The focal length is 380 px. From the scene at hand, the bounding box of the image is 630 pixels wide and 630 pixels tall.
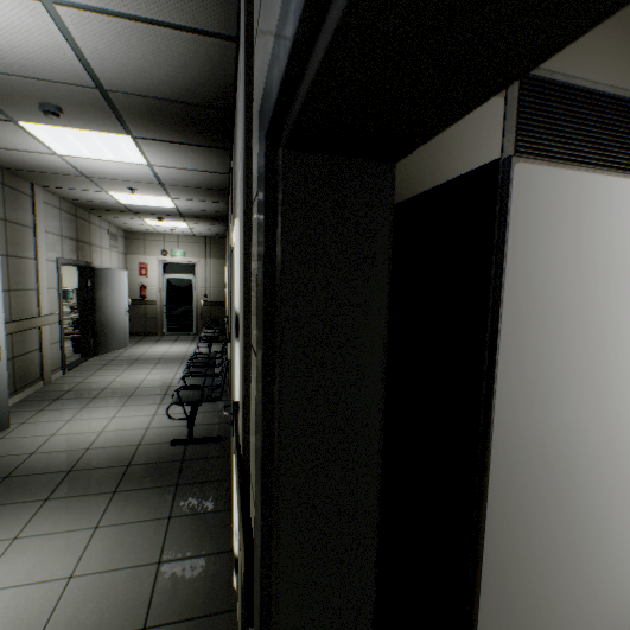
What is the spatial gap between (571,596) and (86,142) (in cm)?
531

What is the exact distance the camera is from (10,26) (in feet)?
7.89

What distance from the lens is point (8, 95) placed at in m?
3.31

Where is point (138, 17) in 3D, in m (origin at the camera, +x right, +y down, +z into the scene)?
(-0.98, -1.66, 2.25)

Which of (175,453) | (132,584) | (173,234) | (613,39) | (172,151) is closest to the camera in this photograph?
(613,39)

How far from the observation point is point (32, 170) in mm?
5593

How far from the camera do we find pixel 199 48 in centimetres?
248

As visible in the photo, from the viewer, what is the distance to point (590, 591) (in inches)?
36.2

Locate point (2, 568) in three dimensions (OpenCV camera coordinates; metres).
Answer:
(-1.96, 1.61, 2.48)

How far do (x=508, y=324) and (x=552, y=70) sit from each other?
1369 mm

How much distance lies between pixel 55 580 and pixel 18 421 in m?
3.42

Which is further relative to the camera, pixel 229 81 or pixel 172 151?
pixel 172 151

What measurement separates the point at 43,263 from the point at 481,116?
7.33 metres

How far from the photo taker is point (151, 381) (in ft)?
23.2

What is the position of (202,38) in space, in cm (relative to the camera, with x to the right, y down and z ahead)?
(-66, -165, 238)

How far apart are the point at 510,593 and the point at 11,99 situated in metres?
4.60

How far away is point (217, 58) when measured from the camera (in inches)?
101

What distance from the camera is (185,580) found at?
2.36m

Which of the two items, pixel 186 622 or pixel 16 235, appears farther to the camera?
pixel 16 235

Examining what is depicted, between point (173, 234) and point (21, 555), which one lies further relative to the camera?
point (173, 234)

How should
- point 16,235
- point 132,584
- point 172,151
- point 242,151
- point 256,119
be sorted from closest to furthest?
point 256,119 < point 242,151 < point 132,584 < point 172,151 < point 16,235

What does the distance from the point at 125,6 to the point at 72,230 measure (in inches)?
277

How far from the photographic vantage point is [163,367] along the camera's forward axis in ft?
27.1
